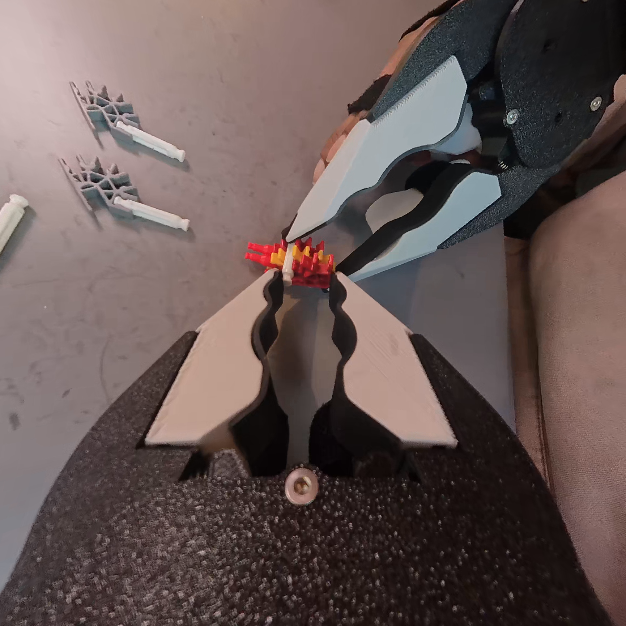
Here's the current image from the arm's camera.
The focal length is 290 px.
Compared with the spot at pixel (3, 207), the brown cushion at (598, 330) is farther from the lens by 6 cm.
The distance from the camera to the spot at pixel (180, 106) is 17 cm.
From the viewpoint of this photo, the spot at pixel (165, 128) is 16 cm away.
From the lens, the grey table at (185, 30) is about 18 cm away.
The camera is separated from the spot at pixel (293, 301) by 16 cm.
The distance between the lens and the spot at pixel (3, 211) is 12 cm.
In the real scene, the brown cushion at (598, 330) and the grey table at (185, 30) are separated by 32 cm, point to point.
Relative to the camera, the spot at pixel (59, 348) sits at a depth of 12 cm.
